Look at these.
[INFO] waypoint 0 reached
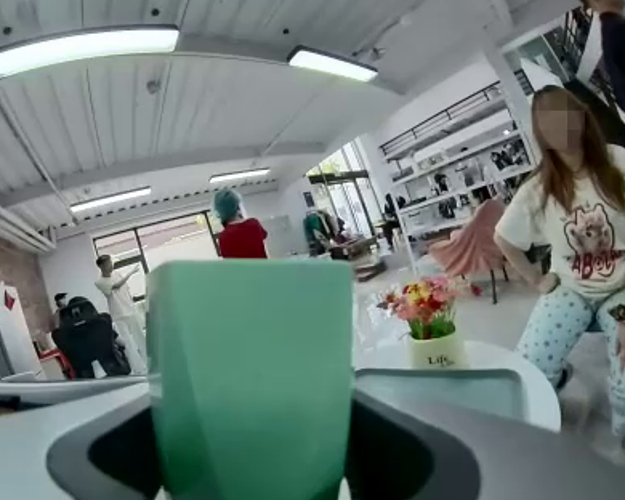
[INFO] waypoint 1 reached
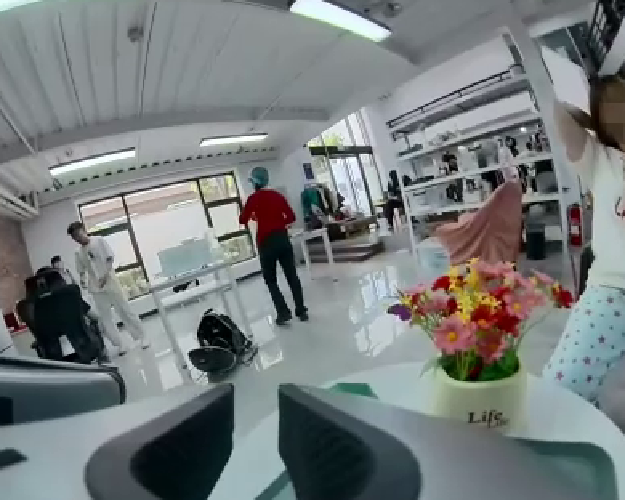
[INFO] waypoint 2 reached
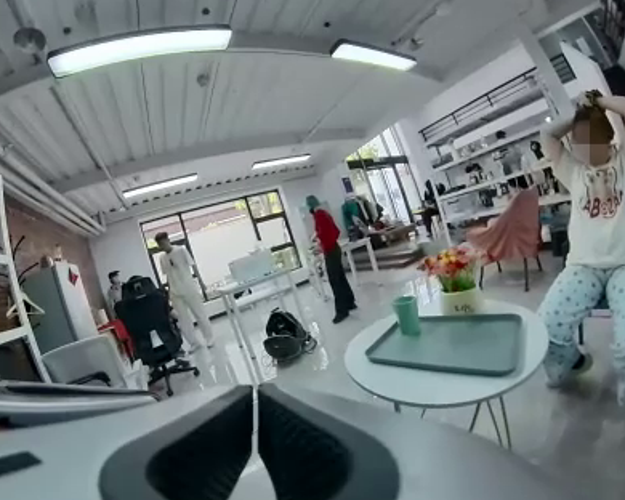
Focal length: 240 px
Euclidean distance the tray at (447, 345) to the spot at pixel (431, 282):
2.8 m
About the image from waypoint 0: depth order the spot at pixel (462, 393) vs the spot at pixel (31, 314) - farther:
the spot at pixel (31, 314)
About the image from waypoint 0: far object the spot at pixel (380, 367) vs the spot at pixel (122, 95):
the spot at pixel (122, 95)
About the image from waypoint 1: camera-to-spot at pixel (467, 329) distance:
0.2 m
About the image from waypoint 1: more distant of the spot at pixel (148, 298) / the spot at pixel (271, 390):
the spot at pixel (148, 298)
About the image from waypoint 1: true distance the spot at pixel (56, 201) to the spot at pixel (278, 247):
4.2 m
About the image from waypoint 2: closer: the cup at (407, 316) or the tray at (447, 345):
the tray
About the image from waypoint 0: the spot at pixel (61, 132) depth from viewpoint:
1.4 m
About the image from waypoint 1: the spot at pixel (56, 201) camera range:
2.7 m
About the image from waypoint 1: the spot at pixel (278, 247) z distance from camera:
2.3 m
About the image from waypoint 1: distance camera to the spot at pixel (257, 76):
2.6 m
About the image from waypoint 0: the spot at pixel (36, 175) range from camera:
1.6 m
